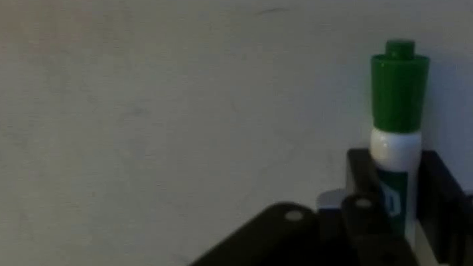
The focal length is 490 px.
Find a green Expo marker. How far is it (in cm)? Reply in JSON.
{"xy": [400, 67], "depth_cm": 14.6}
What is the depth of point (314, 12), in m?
0.16
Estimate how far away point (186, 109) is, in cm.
17.1
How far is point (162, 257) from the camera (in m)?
0.19
